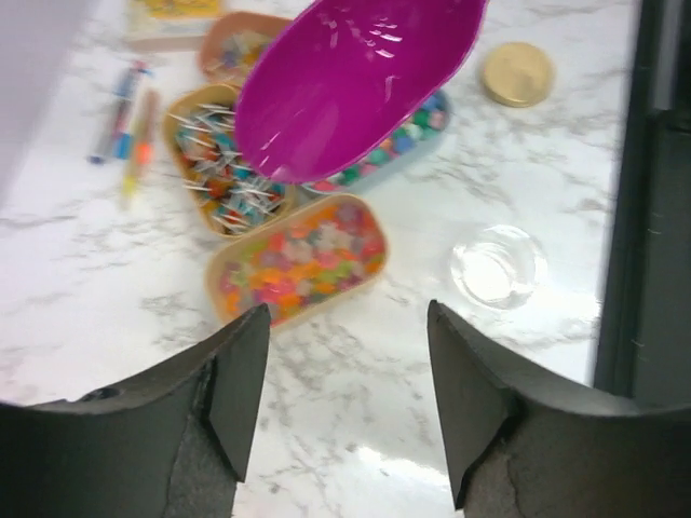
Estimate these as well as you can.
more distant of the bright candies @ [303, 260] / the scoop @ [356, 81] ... The bright candies
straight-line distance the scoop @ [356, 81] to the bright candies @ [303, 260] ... 29 centimeters
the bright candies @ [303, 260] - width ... 9 centimeters
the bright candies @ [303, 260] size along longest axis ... 18 centimeters
